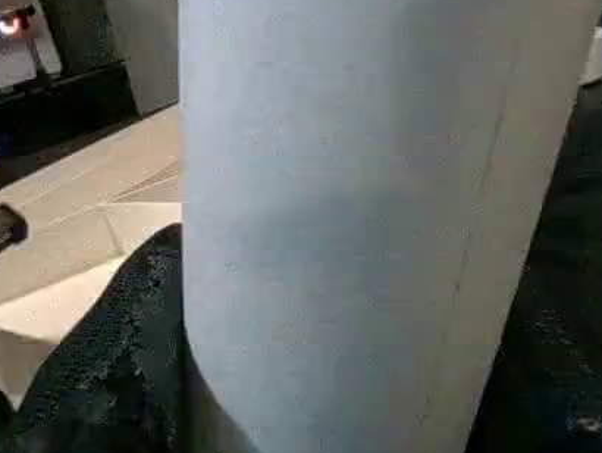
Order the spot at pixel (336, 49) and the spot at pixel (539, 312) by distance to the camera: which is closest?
The spot at pixel (336, 49).
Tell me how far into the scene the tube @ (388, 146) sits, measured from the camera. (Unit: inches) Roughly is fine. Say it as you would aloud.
Two inches.
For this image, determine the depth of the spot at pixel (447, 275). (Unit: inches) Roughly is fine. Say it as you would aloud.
Two inches.
